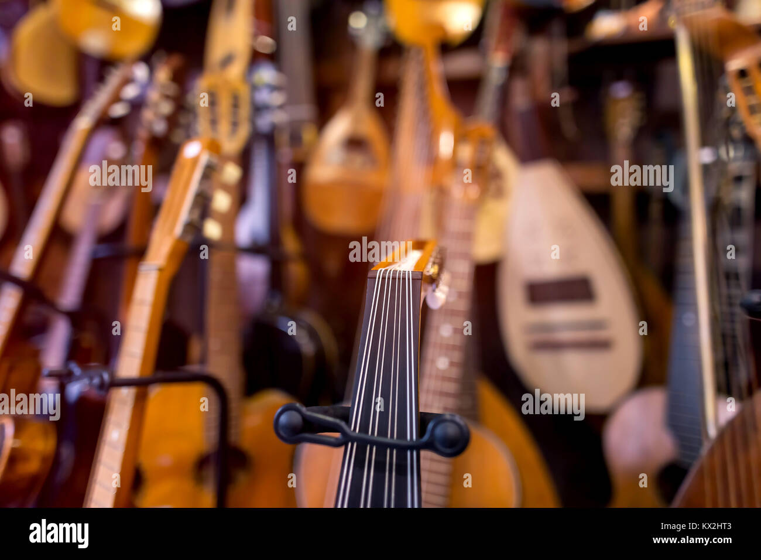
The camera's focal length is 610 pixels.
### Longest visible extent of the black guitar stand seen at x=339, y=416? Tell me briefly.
close to 17.0 centimeters

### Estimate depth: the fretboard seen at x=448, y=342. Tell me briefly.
About 83.6 centimeters.

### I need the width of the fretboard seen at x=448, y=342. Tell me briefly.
Around 5.7 centimeters, I'd say.

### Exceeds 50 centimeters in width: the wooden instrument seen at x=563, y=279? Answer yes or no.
no

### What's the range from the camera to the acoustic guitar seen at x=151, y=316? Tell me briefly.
70.7 centimeters, roughly.

